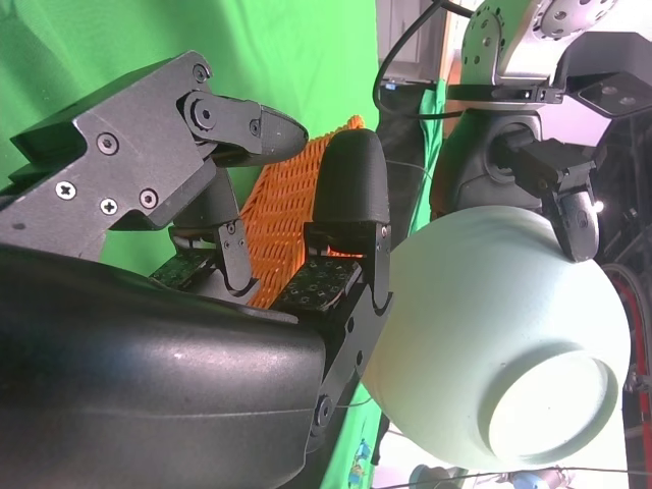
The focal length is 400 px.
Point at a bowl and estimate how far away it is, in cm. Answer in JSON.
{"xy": [499, 347], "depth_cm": 21.2}
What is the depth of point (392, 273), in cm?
27.0
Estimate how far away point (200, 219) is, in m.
0.168
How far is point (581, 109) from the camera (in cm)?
226.9
